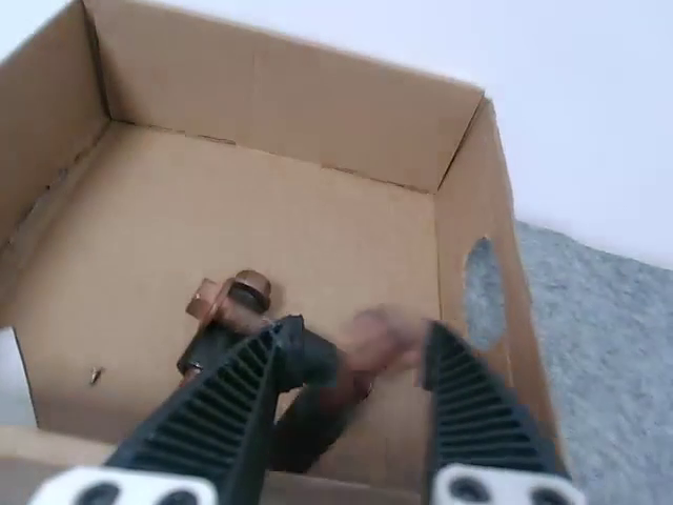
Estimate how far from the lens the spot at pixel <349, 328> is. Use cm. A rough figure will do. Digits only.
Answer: 21
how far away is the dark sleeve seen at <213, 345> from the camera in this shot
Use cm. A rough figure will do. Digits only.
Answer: 17
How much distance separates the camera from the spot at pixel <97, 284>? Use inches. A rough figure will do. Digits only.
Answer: 8
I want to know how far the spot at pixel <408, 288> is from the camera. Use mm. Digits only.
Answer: 230
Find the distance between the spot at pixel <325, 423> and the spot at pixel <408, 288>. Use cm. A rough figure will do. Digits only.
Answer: 11
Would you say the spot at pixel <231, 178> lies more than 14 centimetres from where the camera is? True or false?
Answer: true
